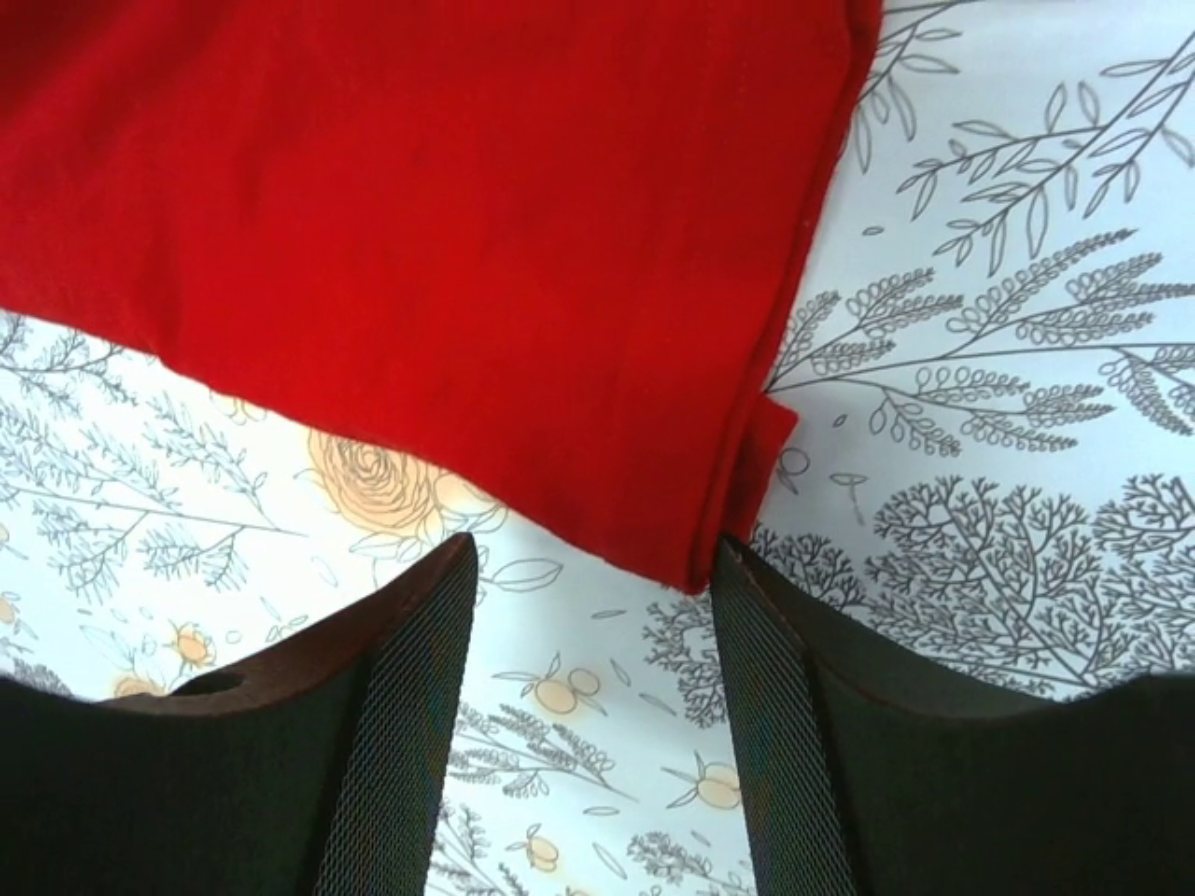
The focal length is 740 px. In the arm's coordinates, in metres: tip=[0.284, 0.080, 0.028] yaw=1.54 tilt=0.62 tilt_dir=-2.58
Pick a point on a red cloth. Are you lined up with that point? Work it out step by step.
Red cloth: pixel (488, 238)
Where the gripper would land if lowered straight down: (611, 527)
Error right in the picture ≈ -0.028 m
Error up in the picture ≈ 0.059 m
Picture right, in the arm's axes = (cos(yaw), sin(yaw)) = (cos(1.54), sin(1.54)) = (0.031, 1.000)
Picture up, in the arm's axes = (-sin(yaw), cos(yaw)) = (-1.000, 0.031)
Move = error right × picture right + error up × picture up = -0.028 × (0.031, 1.000) + 0.059 × (-1.000, 0.031) = (-0.060, -0.026) m
Target = tip + move = (0.284, 0.080) + (-0.060, -0.026) = (0.224, 0.054) m
Length of the move = √((-0.060)² + (-0.026)²) = 0.065 m
Lined up (within 0.02 m)? 0.065 ≥ 0.02, so no
